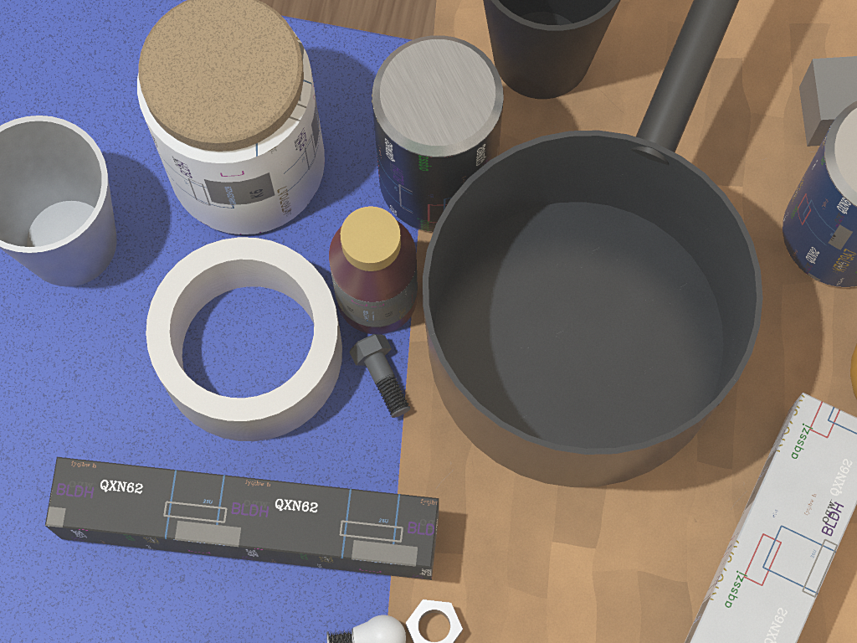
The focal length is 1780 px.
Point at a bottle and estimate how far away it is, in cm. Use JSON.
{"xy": [374, 271], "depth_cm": 90.2}
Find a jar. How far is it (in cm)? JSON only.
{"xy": [233, 113], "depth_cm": 87.8}
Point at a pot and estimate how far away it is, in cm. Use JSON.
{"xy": [594, 290], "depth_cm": 98.6}
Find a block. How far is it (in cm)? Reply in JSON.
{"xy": [826, 94], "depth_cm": 98.1}
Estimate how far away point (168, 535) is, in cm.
90.9
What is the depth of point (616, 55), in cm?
103.0
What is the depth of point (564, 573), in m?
0.946
